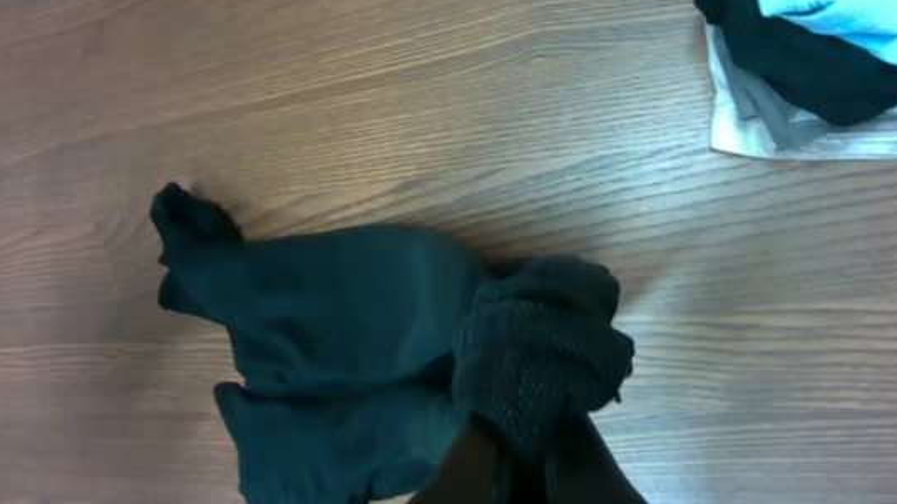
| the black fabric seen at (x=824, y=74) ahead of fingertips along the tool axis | 19.8 centimeters. |
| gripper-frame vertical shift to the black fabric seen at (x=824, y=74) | Up 1.7 centimeters. |
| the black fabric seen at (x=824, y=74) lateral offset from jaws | Right 14.6 centimeters. |
